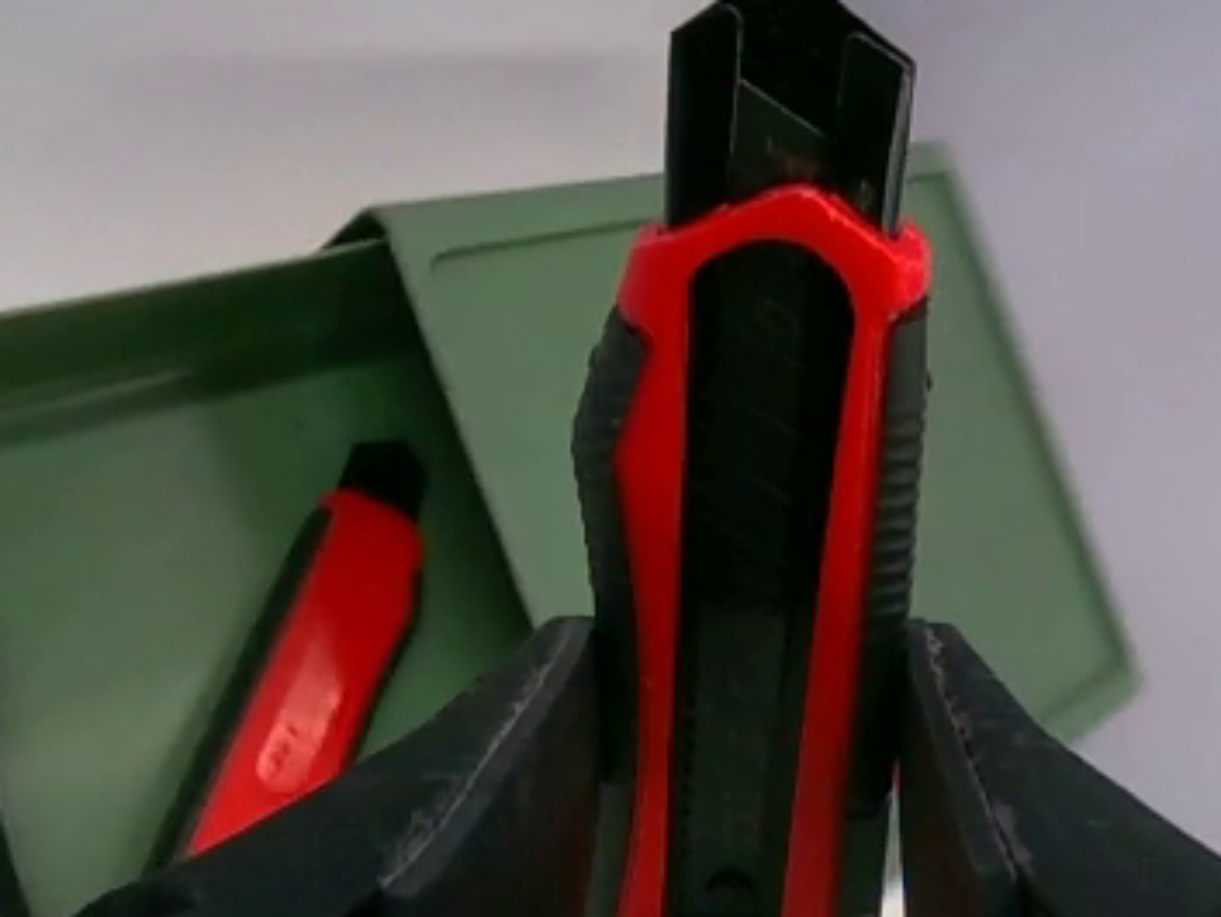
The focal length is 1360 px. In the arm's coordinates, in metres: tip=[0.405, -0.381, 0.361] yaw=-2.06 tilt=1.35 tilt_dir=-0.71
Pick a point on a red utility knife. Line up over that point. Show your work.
Red utility knife: at (748, 423)
Going straight down, the gripper lands at: (114, 818)
Offset right in the image ≈ -0.021 m, after correcting for the viewing angle (in raw pixels, the point is right of the landing spot)
Offset up in the image ≈ 0.012 m
Image right, in the arm's axes = (cos(yaw), sin(yaw)) = (cos(-2.06), sin(-2.06)) = (-0.470, -0.883)
Image up, in the arm's axes = (-sin(yaw), cos(yaw)) = (0.883, -0.470)
Move = offset right × image right + offset up × image up = -0.021 × (-0.470, -0.883) + 0.012 × (0.883, -0.470) = (0.020, 0.013) m
Target = tip + move = (0.405, -0.381) + (0.020, 0.013) = (0.425, -0.368) m
Distance to move = √(0.020² + 0.013²) = 0.024 m
Lined up before the move (within 0.02 m)? 0.024 ≥ 0.02, so no
